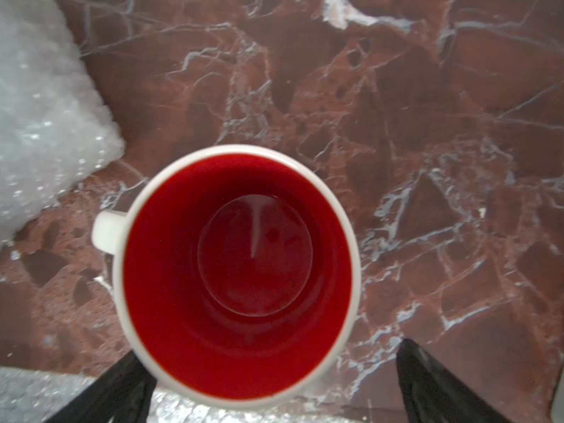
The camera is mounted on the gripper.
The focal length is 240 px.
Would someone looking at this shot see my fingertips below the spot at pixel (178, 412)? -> no
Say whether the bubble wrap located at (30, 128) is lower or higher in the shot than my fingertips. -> higher
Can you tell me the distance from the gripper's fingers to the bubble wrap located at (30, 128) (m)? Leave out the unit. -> 0.134
